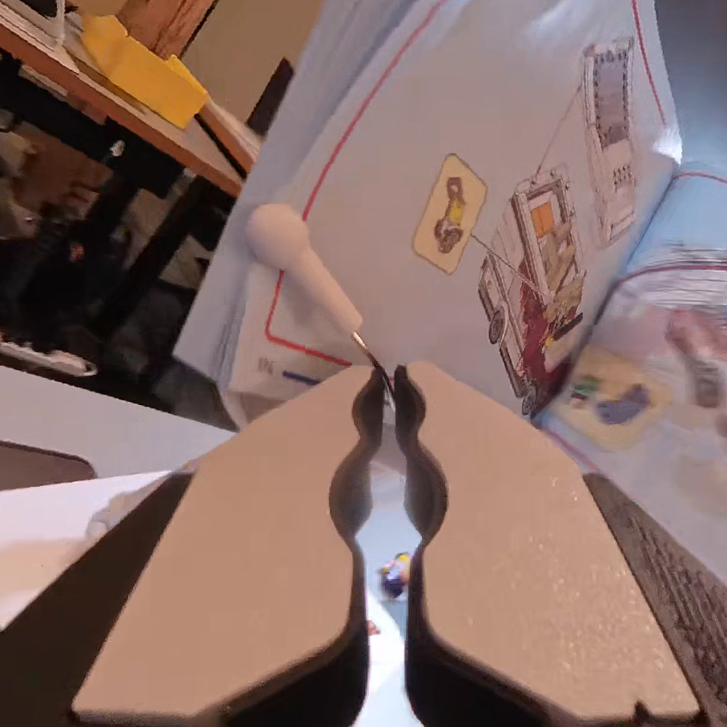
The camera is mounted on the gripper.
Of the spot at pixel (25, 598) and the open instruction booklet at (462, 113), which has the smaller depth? The open instruction booklet at (462, 113).
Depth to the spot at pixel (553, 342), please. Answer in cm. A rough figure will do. 22 cm.
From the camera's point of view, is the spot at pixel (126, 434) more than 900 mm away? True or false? False.
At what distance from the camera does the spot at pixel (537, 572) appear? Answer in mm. 77 mm.
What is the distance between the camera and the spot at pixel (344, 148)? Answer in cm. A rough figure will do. 12 cm.
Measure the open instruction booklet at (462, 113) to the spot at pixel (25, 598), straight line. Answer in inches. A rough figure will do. 9 in.
